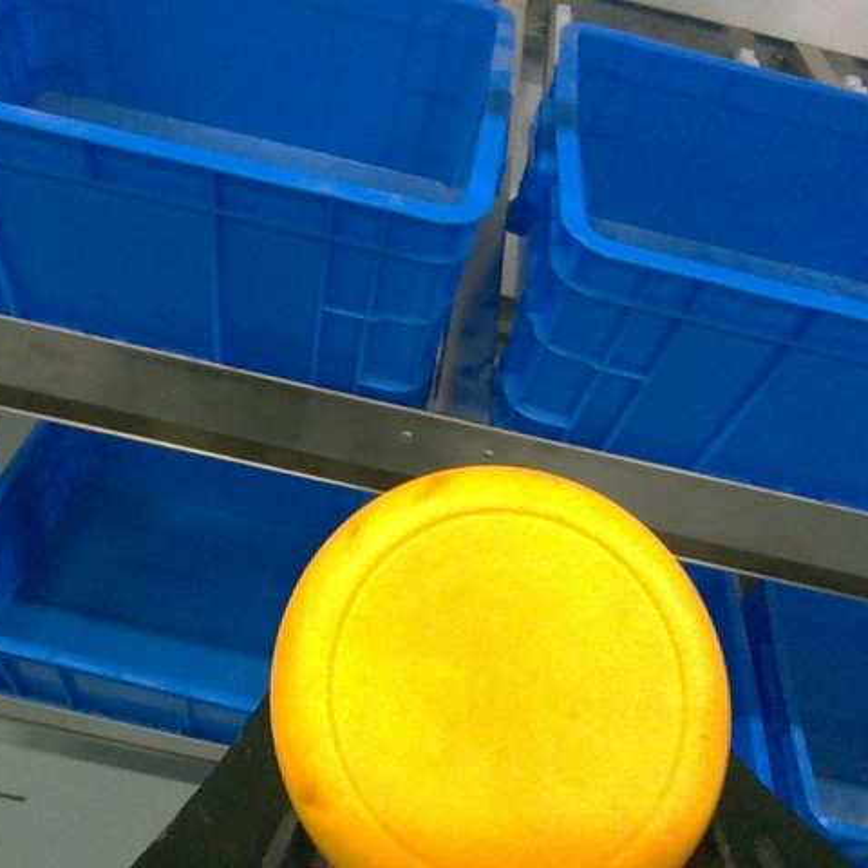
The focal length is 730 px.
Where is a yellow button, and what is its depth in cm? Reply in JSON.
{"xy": [500, 662], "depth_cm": 6.7}
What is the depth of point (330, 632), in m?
0.07
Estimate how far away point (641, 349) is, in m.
0.40
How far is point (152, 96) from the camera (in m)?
0.64
